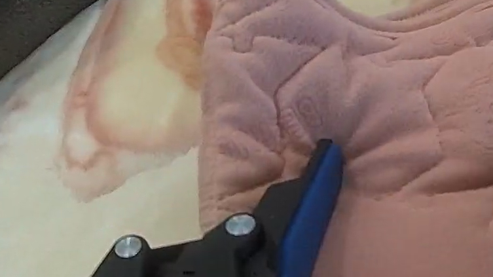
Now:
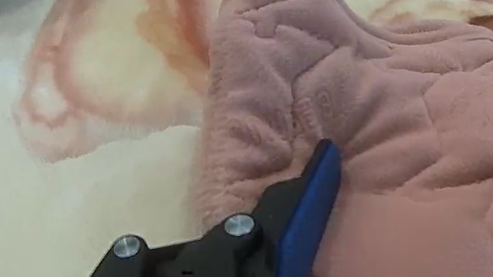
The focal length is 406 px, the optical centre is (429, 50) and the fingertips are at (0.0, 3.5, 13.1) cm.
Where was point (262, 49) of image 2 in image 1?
[241, 64]
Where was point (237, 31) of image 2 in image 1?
[217, 48]
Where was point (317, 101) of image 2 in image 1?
[299, 110]
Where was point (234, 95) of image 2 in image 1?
[220, 113]
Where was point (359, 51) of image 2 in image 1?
[351, 49]
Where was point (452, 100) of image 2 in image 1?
[456, 91]
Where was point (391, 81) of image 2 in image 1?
[386, 77]
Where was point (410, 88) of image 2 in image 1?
[409, 80]
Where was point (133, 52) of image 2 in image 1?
[155, 80]
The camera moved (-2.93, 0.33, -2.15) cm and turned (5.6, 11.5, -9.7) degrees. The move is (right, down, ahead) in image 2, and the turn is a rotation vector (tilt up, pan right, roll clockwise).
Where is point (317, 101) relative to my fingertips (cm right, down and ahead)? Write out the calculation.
Same point in image 1: (299, 110)
Lens distortion: small
Corrected for the turn = (299, 110) rotated by (-5.6, -11.5, 9.7) degrees = (185, 126)
Parallax in x = 185 - 317 = -132 px
Pixels from centre = 185 - 429 = -244 px
Depth = (focal length * move right - pixels from centre * move ahead) / parallax = (406 * (-2.93) - (-244) * (-2.15)) / (-132) = (-1189.58 - 524.6) / (-132) = -1714.18 / (-132) = 13.0 cm
Right of the camera = (x - centre x) * depth / focal length = (317 - 429) * 13.0 / 406 = -3.6 cm
Down from the camera = (y - centre y) * depth / focal length = (101 - 50) * 13.0 / 406 = 1.6 cm
From the fingertips = (right, down, depth) - fingertips = (-3.6, 1.6, 13.0) - (0.0, 3.5, 13.1) = (-3.6, -1.9, -0.1) cm
Would the fingertips close on that exact spot? maybe
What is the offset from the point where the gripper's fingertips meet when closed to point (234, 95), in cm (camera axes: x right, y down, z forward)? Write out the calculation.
Same point in image 1: (220, 113)
Lens distortion: too large to triangulate
Estimated depth ≈ 11.3 cm
Right of the camera ≈ -6.0 cm
Down from the camera ≈ 1.4 cm
From the fingertips = (right, down, depth) - fingertips = (-6.0, 1.4, 11.3) - (0.0, 3.5, 13.1) = (-6.0, -2.1, -1.8) cm
Would the fingertips close on that exact spot? no
